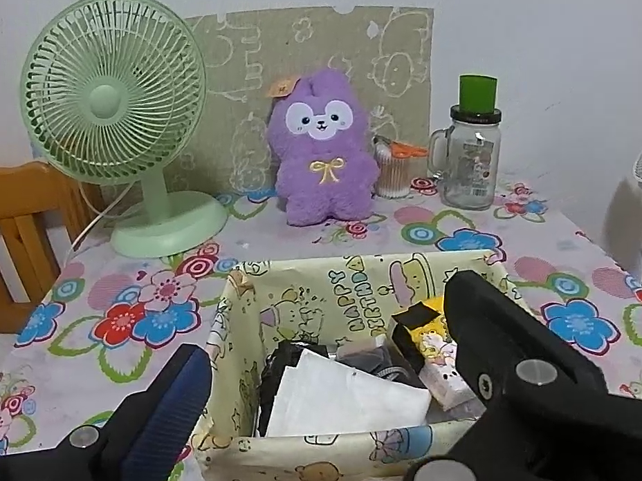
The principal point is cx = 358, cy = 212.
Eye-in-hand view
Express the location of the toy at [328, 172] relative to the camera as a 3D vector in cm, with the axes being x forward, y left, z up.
(54.0, 4.7, 7.7)
